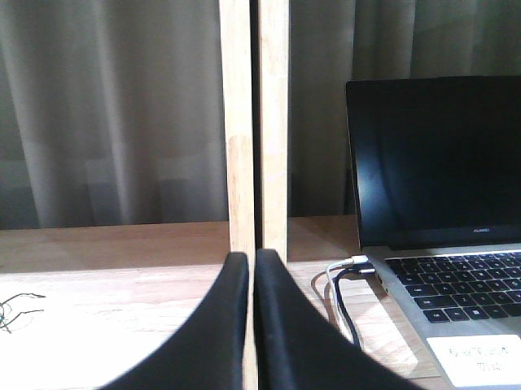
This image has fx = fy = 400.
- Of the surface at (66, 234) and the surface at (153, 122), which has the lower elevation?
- The surface at (66, 234)
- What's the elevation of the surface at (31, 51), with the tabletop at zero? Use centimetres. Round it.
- 26 centimetres
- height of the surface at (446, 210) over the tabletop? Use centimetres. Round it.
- 5 centimetres
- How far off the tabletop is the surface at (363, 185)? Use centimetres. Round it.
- 8 centimetres
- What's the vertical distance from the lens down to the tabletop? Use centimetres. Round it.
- 26 centimetres
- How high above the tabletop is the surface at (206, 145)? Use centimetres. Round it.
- 11 centimetres
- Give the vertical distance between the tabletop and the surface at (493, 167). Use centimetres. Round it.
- 10 centimetres
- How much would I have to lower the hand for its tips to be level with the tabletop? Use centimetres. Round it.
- 19 centimetres
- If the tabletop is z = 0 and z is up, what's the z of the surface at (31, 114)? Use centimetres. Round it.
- 17 centimetres
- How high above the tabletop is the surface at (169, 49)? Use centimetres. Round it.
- 25 centimetres
